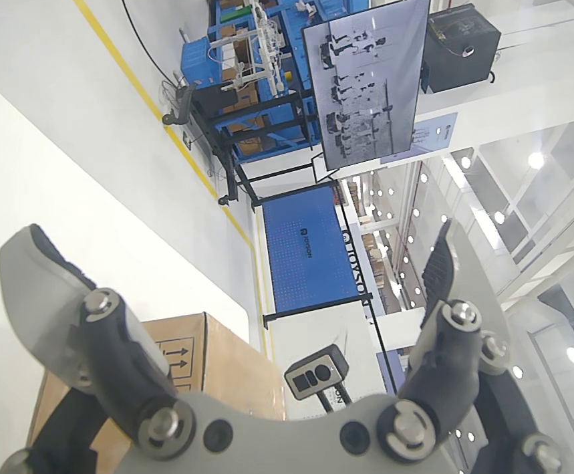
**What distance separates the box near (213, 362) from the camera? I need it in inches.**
11.1 inches

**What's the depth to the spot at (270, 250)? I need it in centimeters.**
372.2 centimeters

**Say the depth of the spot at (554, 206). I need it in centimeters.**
448.5 centimeters

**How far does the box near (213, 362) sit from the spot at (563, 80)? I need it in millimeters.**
4403 millimeters

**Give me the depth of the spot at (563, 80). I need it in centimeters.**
304.8 centimeters

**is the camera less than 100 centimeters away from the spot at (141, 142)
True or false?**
false

